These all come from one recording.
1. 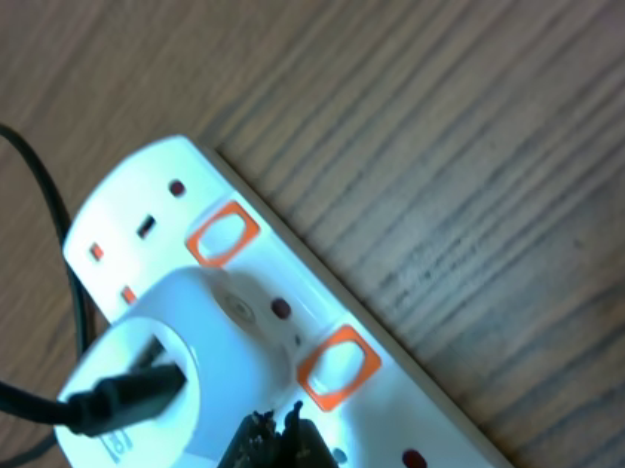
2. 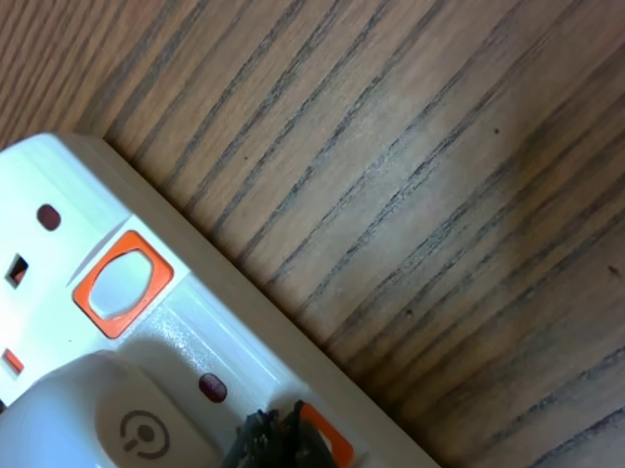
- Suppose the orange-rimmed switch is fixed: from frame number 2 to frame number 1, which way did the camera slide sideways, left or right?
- Left
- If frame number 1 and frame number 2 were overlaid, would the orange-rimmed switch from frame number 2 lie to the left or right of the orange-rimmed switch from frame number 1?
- Left
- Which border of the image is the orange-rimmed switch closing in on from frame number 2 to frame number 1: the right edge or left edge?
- Right edge
